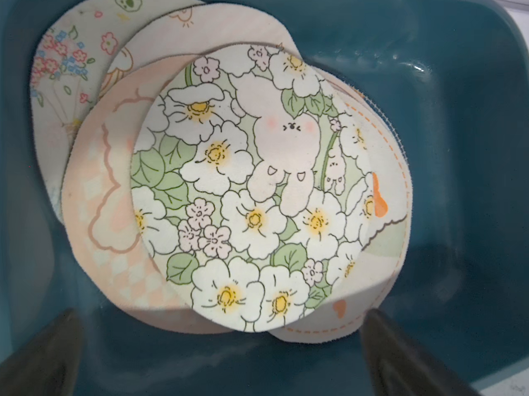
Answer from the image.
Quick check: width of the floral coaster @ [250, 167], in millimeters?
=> 173 millimeters
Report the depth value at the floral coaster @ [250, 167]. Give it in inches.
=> 7.6 inches
